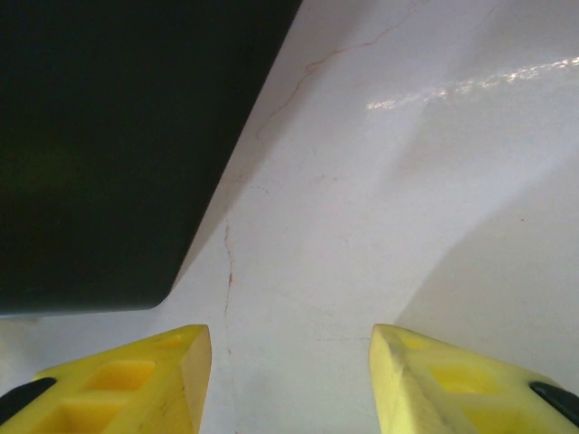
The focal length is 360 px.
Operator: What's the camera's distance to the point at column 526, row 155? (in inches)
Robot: 3.4 in, roughly.
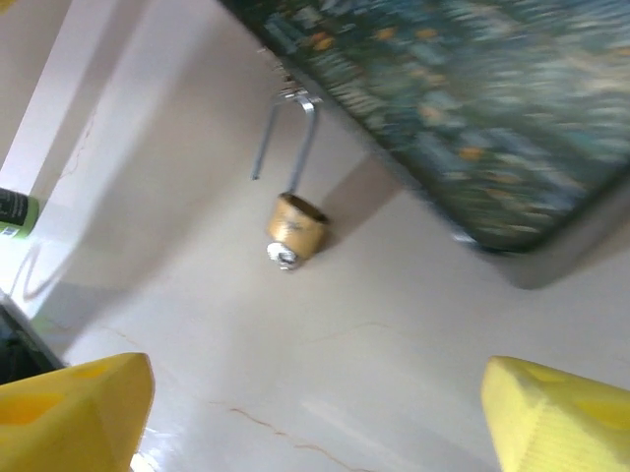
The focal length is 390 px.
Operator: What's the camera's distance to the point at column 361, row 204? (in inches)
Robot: 8.1 in, roughly.
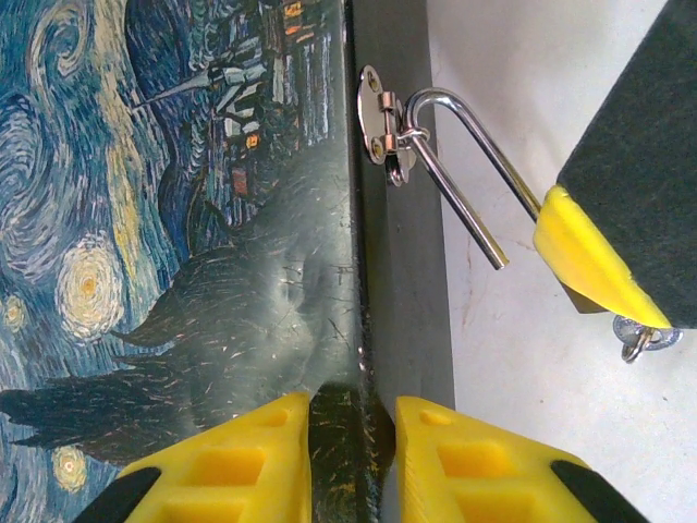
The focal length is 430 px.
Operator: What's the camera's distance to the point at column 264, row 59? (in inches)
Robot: 4.0 in, roughly.
